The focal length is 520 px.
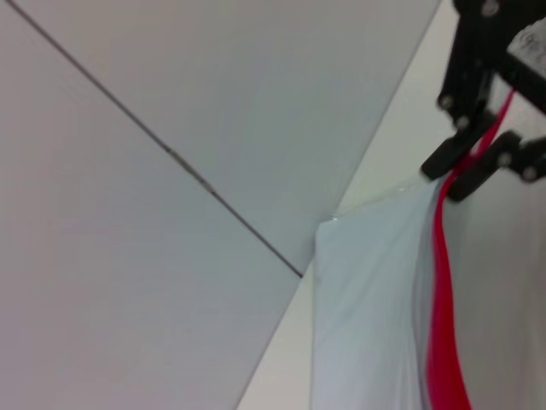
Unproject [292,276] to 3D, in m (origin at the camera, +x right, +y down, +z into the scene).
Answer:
(0.022, 0.060, 0.453)

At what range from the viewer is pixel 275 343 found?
43.1 cm

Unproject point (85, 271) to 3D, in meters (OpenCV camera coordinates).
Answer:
(-0.116, 0.041, 0.336)

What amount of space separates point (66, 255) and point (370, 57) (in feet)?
1.152

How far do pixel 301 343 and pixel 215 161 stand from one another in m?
0.159

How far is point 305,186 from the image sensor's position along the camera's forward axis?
18.25 inches

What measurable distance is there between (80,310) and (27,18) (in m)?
0.181

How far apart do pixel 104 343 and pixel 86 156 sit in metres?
0.123

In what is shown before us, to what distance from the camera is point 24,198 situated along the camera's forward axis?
312 millimetres

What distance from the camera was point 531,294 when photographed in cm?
31.7

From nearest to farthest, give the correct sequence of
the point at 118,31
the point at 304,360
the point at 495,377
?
the point at 495,377 → the point at 118,31 → the point at 304,360

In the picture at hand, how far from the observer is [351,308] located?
40.1 cm

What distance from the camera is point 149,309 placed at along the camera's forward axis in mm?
365

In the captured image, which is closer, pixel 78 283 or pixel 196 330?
pixel 78 283

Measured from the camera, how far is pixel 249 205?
1.383 ft

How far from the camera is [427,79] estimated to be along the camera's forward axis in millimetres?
538

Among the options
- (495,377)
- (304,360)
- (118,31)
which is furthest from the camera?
(304,360)

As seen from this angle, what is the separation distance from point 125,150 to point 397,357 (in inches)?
9.00

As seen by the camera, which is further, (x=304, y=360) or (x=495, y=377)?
(x=304, y=360)

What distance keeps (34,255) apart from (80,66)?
4.79 inches

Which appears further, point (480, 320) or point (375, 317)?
point (375, 317)

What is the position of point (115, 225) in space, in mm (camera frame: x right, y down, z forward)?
(-101, 13, 348)

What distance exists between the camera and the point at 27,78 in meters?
0.312
